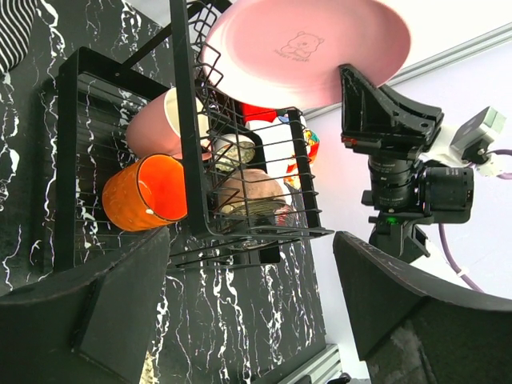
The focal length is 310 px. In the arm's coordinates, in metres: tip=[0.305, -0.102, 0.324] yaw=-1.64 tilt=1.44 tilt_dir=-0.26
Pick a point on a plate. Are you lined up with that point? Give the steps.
Plate: pixel (283, 48)
Where the gripper would land if it went straight down: (2, 295)
Error right in the image ≈ 0.078 m
Error up in the image ≈ 0.233 m
Image right, in the arm's axes = (cos(yaw), sin(yaw)) = (cos(-1.64), sin(-1.64)) = (-0.069, -0.998)
Image up, in the arm's axes = (-sin(yaw), cos(yaw)) = (0.998, -0.069)
Move = error right × image right + error up × image up = 0.078 × (-0.069, -0.998) + 0.233 × (0.998, -0.069) = (0.227, -0.094) m
Target = tip + move = (0.305, -0.102) + (0.227, -0.094) = (0.532, -0.196) m
Length of the move = √(0.227² + (-0.094)²) = 0.246 m
Lined up (within 0.02 m)? 0.246 ≥ 0.02, so no
